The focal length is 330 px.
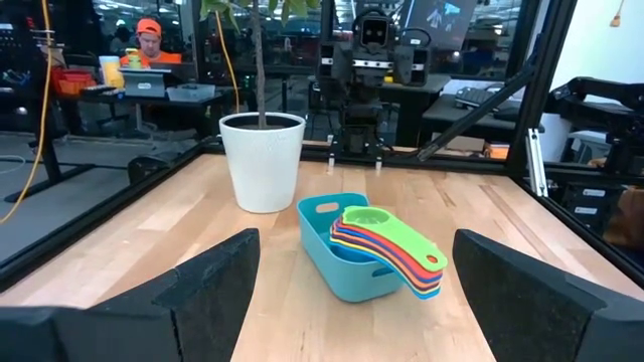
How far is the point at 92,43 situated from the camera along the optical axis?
320.2cm

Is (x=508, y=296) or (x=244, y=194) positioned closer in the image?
(x=508, y=296)

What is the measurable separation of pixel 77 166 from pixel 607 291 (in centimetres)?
377.2

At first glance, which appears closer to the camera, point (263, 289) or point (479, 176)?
point (263, 289)

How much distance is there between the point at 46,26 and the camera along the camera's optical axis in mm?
1987

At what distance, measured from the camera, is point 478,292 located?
9.1 cm

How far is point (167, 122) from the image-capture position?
2.601m

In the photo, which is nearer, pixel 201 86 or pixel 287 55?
pixel 201 86

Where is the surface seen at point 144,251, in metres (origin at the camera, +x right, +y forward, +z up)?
(-0.232, 0.415, -0.087)

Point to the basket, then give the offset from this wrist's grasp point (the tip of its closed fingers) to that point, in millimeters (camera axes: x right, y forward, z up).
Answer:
(342, 274), offset (8, 224, -73)

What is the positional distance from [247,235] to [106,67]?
103.27 inches

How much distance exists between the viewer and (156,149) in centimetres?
353.5

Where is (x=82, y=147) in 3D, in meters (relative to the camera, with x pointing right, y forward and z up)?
(-2.675, 3.545, 0.409)

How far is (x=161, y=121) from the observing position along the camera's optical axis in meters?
2.593

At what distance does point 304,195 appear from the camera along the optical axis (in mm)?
601

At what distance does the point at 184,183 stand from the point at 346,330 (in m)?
0.444

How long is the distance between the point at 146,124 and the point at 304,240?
2699 millimetres

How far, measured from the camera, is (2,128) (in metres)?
3.583
